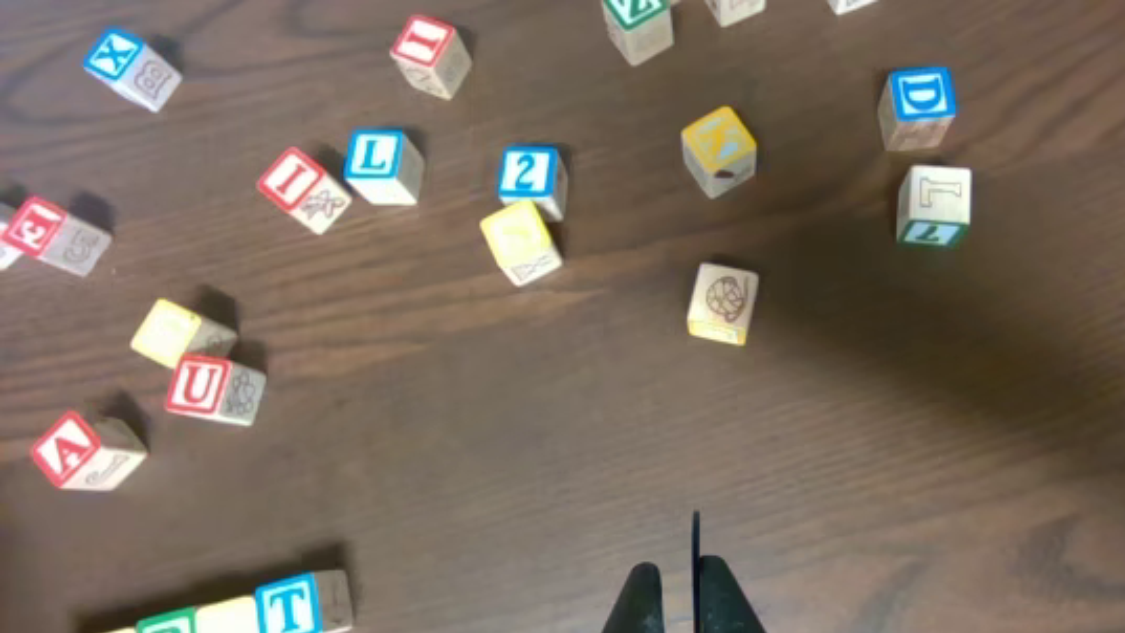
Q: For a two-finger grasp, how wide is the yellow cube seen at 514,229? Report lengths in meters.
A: 0.029 meters
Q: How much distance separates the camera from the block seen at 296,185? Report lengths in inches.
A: 14.6 inches
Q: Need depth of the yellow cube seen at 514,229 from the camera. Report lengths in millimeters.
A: 353 millimeters
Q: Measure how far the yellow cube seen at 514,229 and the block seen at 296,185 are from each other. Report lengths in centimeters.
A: 12.8 centimeters
